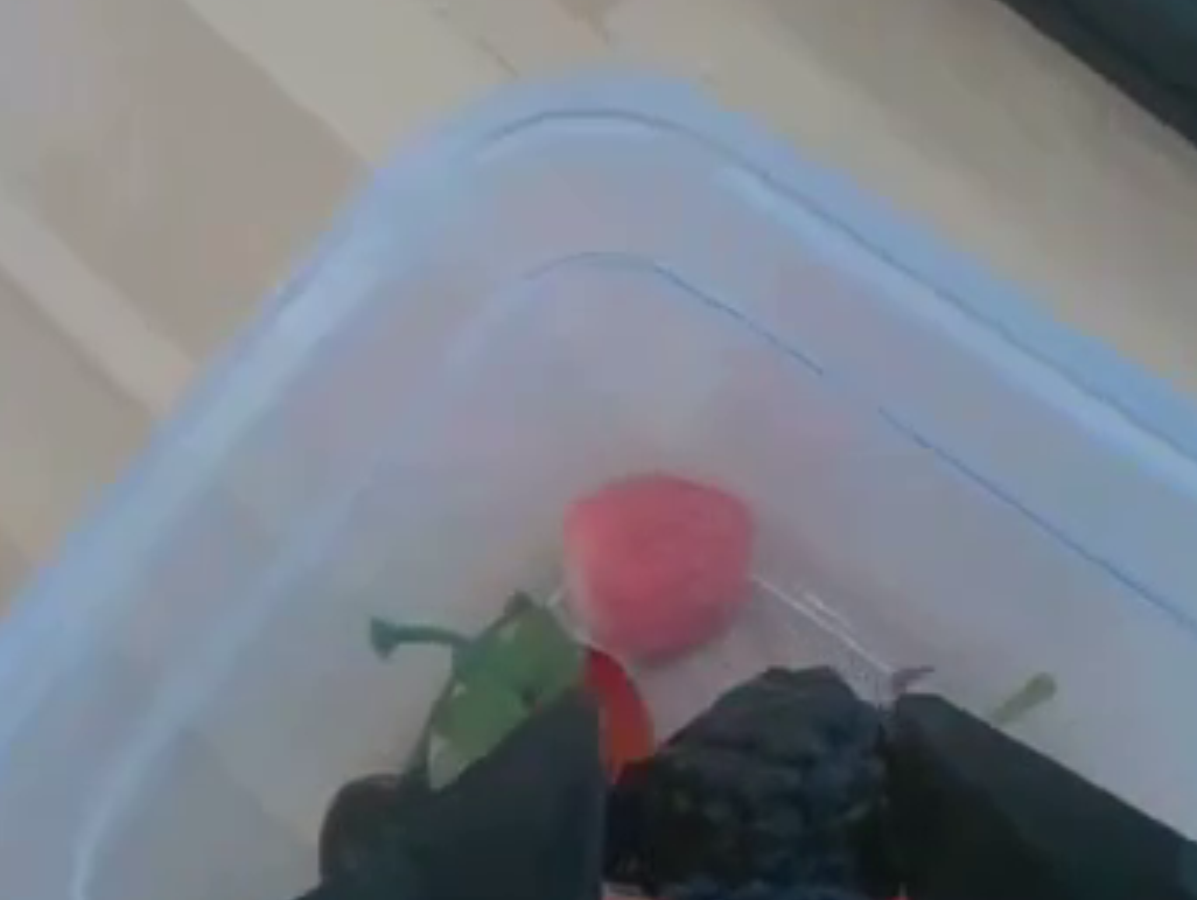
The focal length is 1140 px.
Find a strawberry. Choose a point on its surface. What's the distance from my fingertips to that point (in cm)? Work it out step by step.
Where the fingertips would meet: pixel (762, 765), depth: about 10.9 cm
Strawberry: pixel (659, 537), depth: about 17.3 cm
Ahead = object depth - fingertip depth = 17.3 - 10.9 = 6.4 cm
Right of the fingertips: about -0.9 cm
Down from the fingertips: about -2.4 cm
Total distance = sqrt(ahead^2 + right^2 + down^2) = sqrt(6.4^2 + (-0.9)^2 + (-2.4)^2) = 6.9 cm
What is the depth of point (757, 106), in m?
0.20
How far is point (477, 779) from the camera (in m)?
0.08
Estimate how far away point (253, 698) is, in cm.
19.1
